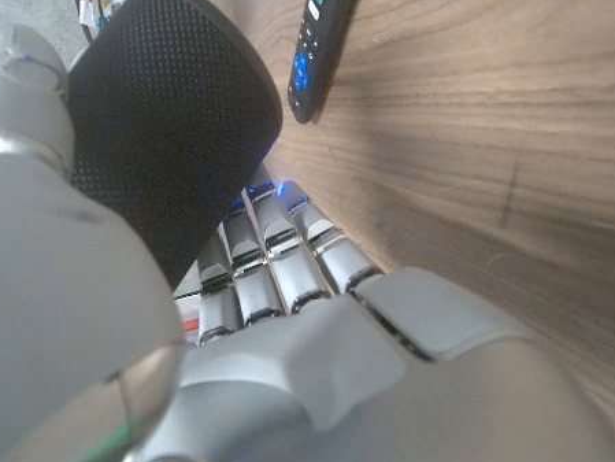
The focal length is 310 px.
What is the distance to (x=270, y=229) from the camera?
0.111m

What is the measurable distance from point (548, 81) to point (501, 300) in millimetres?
94

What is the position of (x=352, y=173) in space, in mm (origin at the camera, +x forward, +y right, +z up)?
(272, 36, 44)

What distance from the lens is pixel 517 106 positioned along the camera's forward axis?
0.149m

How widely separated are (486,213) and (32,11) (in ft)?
2.839

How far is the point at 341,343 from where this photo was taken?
0.209 feet

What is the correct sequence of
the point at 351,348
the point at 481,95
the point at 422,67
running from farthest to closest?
the point at 422,67 → the point at 481,95 → the point at 351,348

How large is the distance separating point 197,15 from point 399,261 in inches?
7.90

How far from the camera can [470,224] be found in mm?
181

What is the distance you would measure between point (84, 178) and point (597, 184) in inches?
6.89

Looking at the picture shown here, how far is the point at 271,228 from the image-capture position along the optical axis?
0.364 feet

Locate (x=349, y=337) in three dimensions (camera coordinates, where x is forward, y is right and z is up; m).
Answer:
(0.065, 0.008, -0.020)

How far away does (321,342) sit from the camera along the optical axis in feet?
0.208

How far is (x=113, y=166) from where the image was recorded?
82 millimetres

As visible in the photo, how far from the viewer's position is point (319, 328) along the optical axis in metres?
0.066

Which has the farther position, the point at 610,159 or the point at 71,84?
the point at 610,159

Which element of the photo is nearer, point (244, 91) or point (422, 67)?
point (244, 91)

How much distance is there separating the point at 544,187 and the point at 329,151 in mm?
177

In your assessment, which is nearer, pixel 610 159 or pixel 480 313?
pixel 480 313

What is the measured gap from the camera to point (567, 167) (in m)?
0.138

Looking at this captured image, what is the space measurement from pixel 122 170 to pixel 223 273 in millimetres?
44

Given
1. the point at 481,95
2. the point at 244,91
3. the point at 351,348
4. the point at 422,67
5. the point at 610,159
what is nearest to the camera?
the point at 351,348

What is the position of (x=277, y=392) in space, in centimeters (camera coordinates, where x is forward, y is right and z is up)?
(5.5, -0.6, -2.7)
